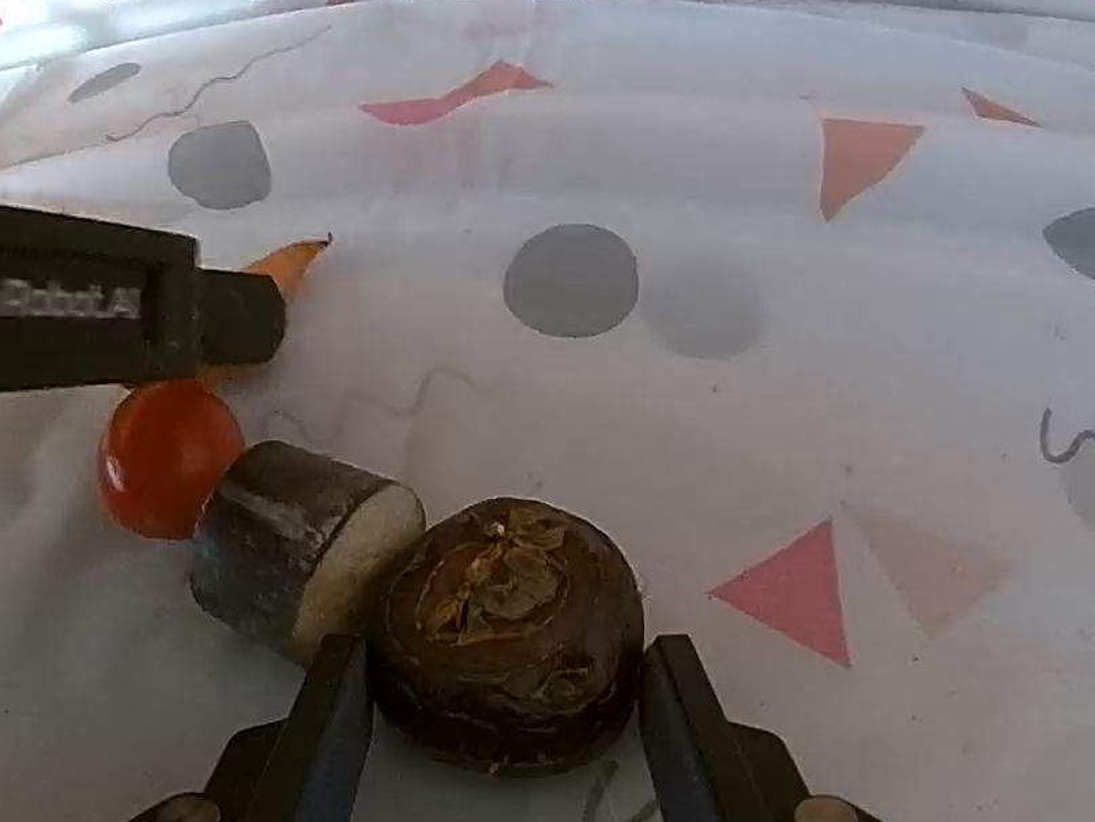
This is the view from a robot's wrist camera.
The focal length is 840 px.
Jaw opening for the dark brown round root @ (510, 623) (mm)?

37

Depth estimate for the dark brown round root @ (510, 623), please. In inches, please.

4.2

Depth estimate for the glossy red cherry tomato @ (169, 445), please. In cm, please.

14.1

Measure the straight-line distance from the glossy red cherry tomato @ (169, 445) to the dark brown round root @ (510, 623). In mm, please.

73

